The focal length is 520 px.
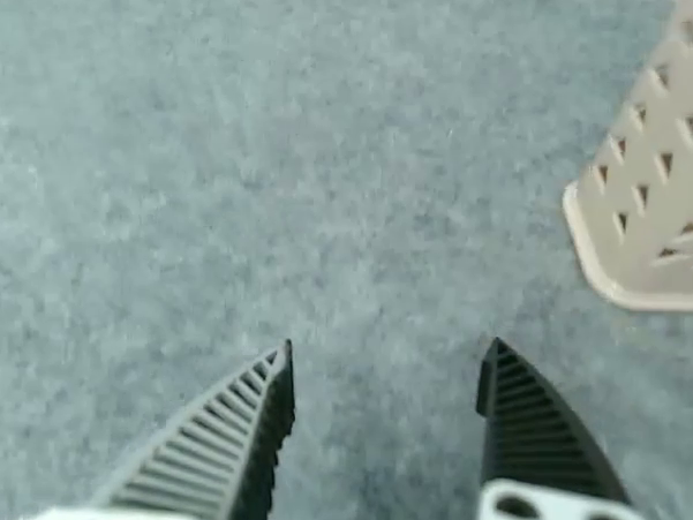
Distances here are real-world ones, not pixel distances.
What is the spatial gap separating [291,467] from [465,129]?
168 mm

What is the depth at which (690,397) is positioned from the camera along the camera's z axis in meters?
0.174

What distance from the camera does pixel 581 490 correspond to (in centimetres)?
7.9

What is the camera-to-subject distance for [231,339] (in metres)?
0.183

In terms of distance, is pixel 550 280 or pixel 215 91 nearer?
pixel 550 280

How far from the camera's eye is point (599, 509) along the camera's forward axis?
0.071 m

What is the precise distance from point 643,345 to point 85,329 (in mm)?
197

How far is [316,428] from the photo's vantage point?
166 mm

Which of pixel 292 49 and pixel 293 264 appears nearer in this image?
pixel 293 264

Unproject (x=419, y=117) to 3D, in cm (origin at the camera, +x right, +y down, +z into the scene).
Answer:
(3.5, -6.8, 25.0)

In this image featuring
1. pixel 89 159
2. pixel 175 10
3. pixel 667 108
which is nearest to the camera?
pixel 667 108

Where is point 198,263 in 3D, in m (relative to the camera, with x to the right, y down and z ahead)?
(-0.057, 0.001, 0.200)

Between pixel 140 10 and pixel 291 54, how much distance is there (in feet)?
0.326

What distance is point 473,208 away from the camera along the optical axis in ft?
0.714

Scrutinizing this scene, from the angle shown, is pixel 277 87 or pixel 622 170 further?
pixel 277 87

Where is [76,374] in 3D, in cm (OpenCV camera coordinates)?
(-9.1, 3.8, 17.5)

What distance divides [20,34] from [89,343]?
0.686 ft

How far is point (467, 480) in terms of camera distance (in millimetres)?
159

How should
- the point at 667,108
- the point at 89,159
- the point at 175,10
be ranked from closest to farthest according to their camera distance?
the point at 667,108 < the point at 89,159 < the point at 175,10

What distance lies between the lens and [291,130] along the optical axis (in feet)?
0.799

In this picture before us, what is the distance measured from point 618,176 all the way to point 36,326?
0.212m

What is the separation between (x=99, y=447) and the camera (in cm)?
16.2
